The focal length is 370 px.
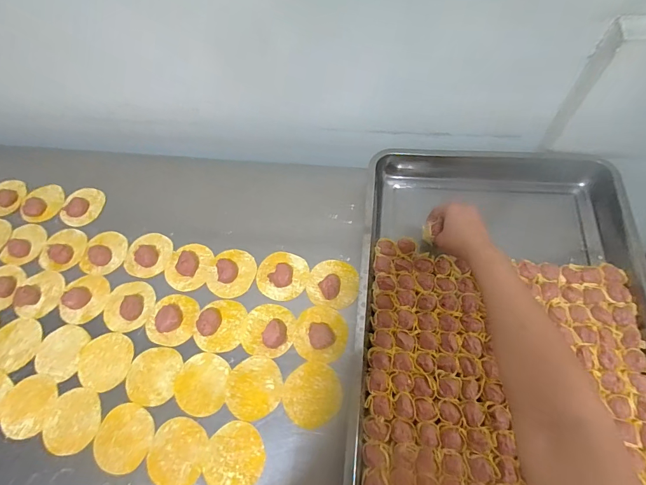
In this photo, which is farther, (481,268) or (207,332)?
(207,332)

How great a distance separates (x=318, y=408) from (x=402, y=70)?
0.71 meters

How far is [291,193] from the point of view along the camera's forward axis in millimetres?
860

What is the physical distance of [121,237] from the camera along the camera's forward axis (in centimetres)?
65.0

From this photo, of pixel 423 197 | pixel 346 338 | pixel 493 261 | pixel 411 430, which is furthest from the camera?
pixel 423 197

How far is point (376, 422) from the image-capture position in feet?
1.54

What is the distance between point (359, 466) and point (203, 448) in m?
0.21

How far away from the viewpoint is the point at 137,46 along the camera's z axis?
2.447 feet

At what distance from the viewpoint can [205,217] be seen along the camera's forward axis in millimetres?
822

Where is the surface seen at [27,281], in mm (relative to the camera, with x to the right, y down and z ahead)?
(-501, 66, 631)

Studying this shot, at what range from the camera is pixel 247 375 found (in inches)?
21.18

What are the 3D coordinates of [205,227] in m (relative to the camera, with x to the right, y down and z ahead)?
(-0.261, -0.033, 0.824)

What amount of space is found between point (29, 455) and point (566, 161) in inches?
37.04

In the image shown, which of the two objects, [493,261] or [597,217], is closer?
[493,261]

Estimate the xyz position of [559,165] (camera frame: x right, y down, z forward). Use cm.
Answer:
(41.4, -13.4, 65.3)

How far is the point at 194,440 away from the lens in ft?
1.66

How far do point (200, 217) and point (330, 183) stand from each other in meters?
0.30

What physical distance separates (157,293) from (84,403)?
0.593 feet

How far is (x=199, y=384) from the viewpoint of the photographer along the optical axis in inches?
21.12

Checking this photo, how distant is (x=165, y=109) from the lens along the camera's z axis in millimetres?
794

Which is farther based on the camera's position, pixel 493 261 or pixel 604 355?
pixel 604 355

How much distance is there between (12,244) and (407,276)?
69.6 cm

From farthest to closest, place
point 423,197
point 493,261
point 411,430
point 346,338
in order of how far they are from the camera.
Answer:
point 423,197
point 346,338
point 411,430
point 493,261
